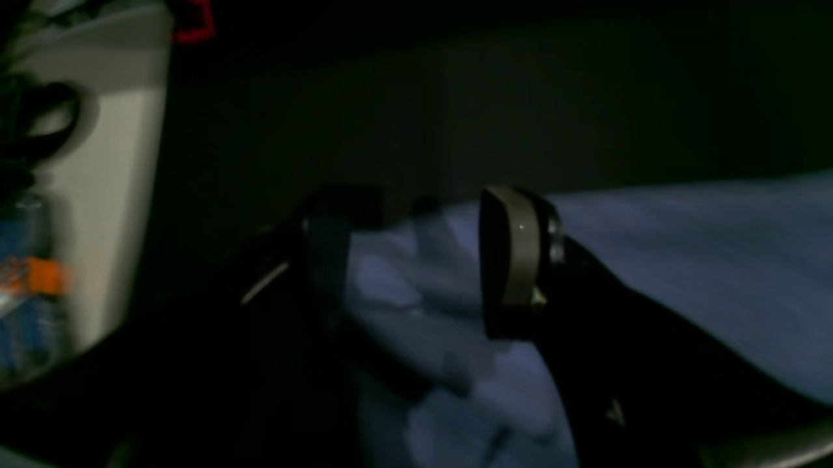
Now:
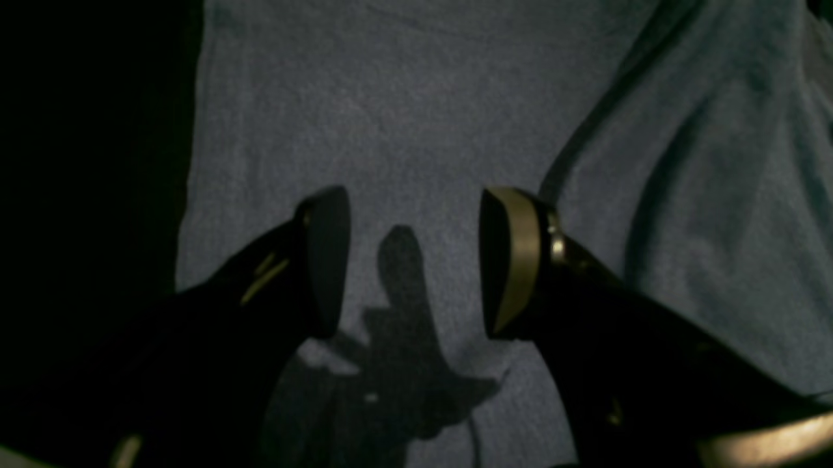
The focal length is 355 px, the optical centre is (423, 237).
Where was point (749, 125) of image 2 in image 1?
out of view
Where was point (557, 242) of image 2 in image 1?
on the gripper
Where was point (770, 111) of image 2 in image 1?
out of view
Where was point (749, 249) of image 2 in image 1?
out of view
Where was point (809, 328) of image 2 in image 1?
out of view
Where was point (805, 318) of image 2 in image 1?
out of view
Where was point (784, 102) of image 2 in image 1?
out of view
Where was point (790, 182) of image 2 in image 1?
out of view
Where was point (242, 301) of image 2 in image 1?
on the gripper
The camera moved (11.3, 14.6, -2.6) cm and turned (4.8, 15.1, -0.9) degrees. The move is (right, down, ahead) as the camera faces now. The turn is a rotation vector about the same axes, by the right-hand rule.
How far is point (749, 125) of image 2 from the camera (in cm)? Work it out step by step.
In image 1: out of view, so can't triangulate
Estimated depth ≈ 24.3 cm
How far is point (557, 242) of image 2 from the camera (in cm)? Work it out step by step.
In image 1: it moves with the camera, so can't triangulate
Estimated depth ≈ 8.1 cm
